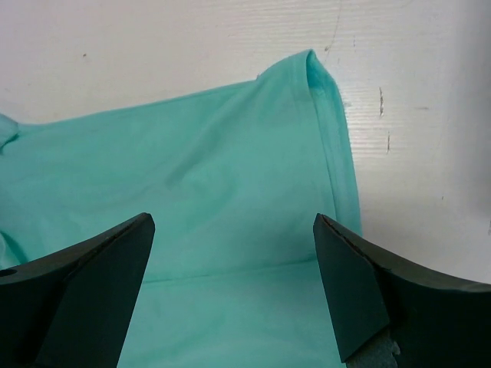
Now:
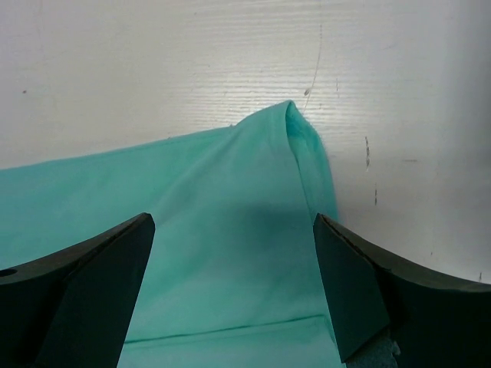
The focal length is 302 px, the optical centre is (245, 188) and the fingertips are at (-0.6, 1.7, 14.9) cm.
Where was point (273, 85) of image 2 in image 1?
[297, 39]
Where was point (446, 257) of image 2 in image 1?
[456, 203]
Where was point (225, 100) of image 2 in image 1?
[255, 52]
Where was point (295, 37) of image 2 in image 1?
out of view
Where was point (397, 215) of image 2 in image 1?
[408, 162]
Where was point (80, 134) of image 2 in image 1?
[128, 89]
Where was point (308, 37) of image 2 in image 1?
out of view
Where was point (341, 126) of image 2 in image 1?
[357, 76]
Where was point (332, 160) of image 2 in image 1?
[348, 108]
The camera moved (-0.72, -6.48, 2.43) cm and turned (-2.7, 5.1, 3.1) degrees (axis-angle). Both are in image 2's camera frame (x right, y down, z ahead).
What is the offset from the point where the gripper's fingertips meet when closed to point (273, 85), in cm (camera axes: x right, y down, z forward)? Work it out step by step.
In image 1: (297, 39)
Lens distortion: small
With the camera's turn undone = (297, 39) rotated by (2.7, -5.1, -3.1) degrees = (262, 21)
Shift in y = 21 - 85 = -64 px
Pixels from centre = 21 - 188 = -167 px
Depth = (focal length * move down - pixels from centre * move ahead) / shift = (302 * (-6.48) - (-167) * 2.43) / (-64) = (-1956.96 - (-405.81)) / (-64) = -1551.15 / (-64) = 24.2 cm
Right of the camera = (x - centre x) * depth / focal length = (273 - 245) * 24.2 / 302 = 2.2 cm
Down from the camera = (y - centre y) * depth / focal length = (85 - 188) * 24.2 / 302 = -8.3 cm
Offset = (right, down, depth) - fingertips = (2.2, -8.3, 24.2) - (-0.6, 1.7, 14.9) = (2.8, -10.0, 9.3) cm
Between the fingers? no
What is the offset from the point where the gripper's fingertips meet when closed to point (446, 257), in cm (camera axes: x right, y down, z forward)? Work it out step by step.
In image 1: (456, 203)
Lens distortion: small
With the camera's turn undone = (456, 203) rotated by (2.7, -5.1, -3.1) degrees = (418, 178)
Shift in y = 178 - 257 = -79 px
Pixels from centre = 178 - 188 = -10 px
Depth = (focal length * move down - pixels from centre * move ahead) / shift = (302 * (-6.48) - (-10) * 2.43) / (-79) = (-1956.96 - (-24.3)) / (-79) = -1932.66 / (-79) = 24.5 cm
Right of the camera ≈ 16.6 cm
Down from the camera ≈ 5.7 cm
Offset = (right, down, depth) - fingertips = (16.6, 5.7, 24.5) - (-0.6, 1.7, 14.9) = (17.2, 4.0, 9.6) cm
Between the fingers? no
